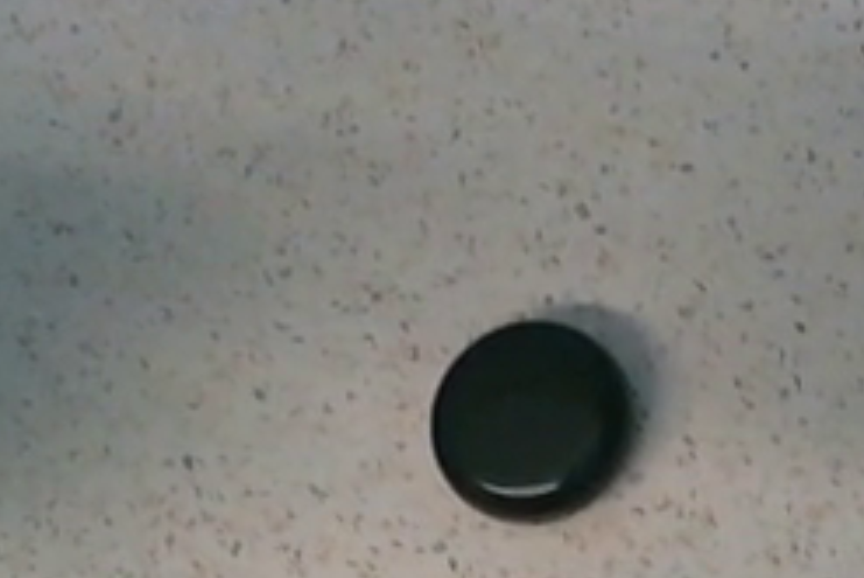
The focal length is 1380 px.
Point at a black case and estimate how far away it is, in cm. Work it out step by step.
Pixel: (533, 418)
Endpoints: (432, 420), (634, 420)
Apparent span = 634 − 432 = 202 px
Actual span ≈ 4.8 cm
Depth = focal length × actual span ÷ apparent span = 1380 × 4.8 ÷ 202 = 32.8 cm
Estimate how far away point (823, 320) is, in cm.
32.3
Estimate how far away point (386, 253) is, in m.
0.370
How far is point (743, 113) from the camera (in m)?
0.347
